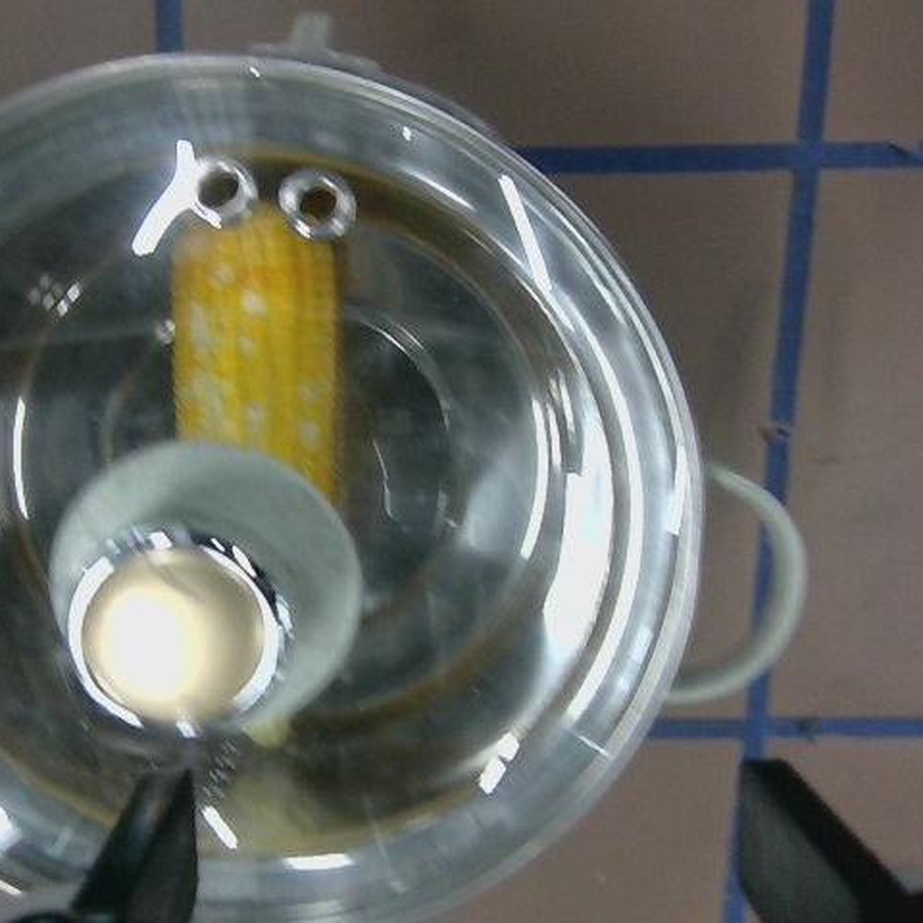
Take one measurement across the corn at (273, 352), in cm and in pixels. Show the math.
Physical span ≈ 4.9 cm
Edge pixels: (175, 352), (337, 352)
Span in pixels = 337 - 175 = 162 px
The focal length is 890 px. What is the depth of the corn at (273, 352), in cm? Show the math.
Depth = focal length × physical span / span in pixels = 890 × 4.9 / 162 = 26.9 cm
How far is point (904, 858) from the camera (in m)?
0.399
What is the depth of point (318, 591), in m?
0.196
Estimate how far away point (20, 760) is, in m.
0.265
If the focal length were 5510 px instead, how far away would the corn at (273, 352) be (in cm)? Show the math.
Depth = focal length × physical span / span in pixels = 5510 × 4.9 / 162 = 166.7 cm
